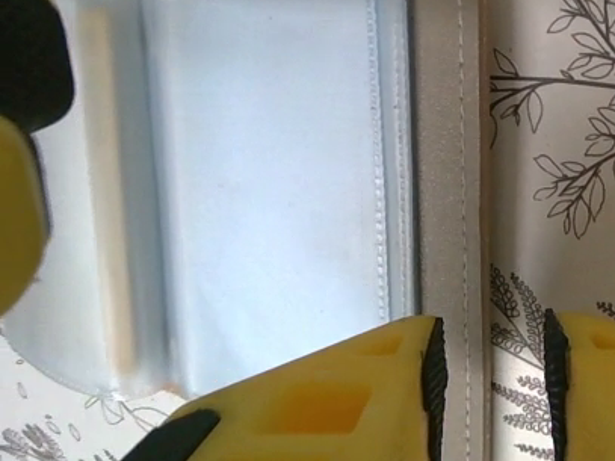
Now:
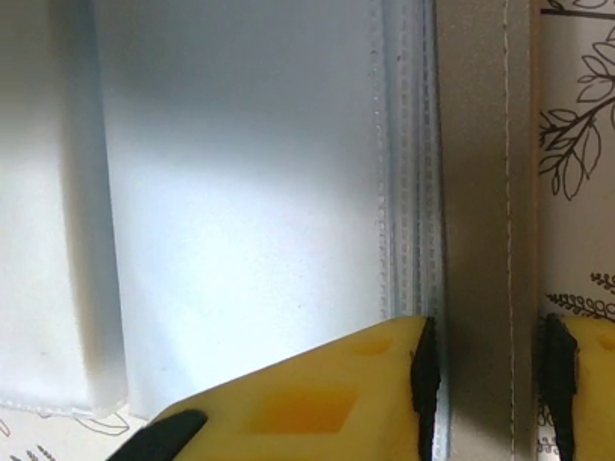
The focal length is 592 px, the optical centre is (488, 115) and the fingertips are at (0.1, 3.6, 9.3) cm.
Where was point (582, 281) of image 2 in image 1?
[588, 307]
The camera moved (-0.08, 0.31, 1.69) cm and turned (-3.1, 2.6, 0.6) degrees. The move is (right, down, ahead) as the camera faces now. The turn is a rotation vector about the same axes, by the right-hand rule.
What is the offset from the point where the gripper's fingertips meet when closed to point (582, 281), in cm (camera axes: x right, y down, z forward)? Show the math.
In image 1: (588, 307)
Lens distortion: small
With the camera's turn undone = (588, 307) rotated by (3.1, -2.6, -0.6) degrees = (561, 270)
Disparity in x = 561 - 582 = -21 px
Pixels from centre = 561 - 488 = 73 px
Depth = (focal length · move right - pixels from centre · move ahead) / disparity = (592 · (-0.08) - 73 · 1.69) / (-21) = (-47.36 - 123.37) / (-21) = -170.73 / (-21) = 8.1 cm
Right of the camera = (x - centre x) · depth / focal length = (582 - 488) · 8.1 / 592 = 1.3 cm
Down from the camera = (y - centre y) · depth / focal length = (281 - 115) · 8.1 / 592 = 2.3 cm
From the fingertips = (right, down, depth) - fingertips = (1.3, 2.3, 8.1) - (0.1, 3.6, 9.3) = (1.2, -1.3, -1.2) cm
Is that point where the fingertips would close? maybe
